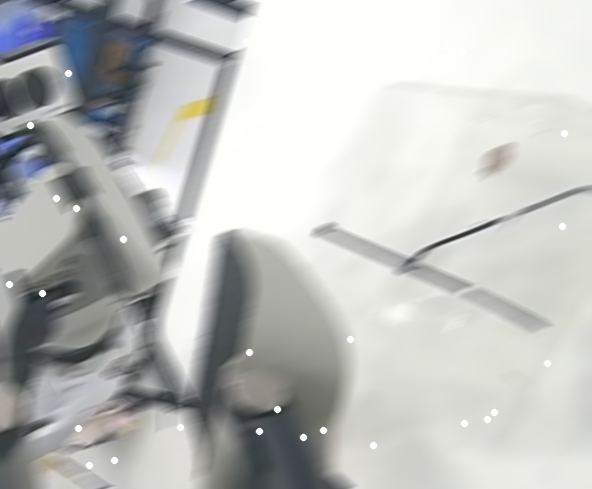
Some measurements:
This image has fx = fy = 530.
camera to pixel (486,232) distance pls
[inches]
10.0
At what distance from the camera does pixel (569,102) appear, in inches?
8.8
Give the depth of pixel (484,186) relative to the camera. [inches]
10.3
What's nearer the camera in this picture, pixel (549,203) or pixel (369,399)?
pixel (549,203)
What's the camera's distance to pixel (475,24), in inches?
11.3
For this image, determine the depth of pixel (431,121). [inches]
11.8
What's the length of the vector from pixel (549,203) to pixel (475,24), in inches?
4.2
